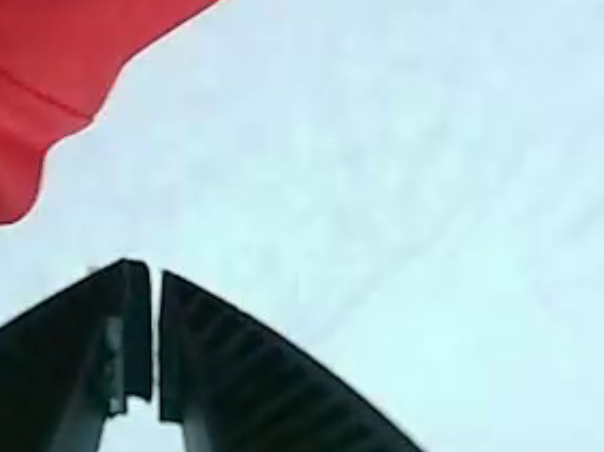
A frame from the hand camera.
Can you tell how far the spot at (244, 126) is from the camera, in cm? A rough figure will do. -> 21
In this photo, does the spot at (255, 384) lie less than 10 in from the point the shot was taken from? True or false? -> True
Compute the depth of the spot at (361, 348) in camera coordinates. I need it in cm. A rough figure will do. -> 24
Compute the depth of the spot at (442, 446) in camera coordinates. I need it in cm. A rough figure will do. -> 26
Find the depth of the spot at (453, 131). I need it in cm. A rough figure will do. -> 22
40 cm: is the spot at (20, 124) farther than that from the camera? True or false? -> False
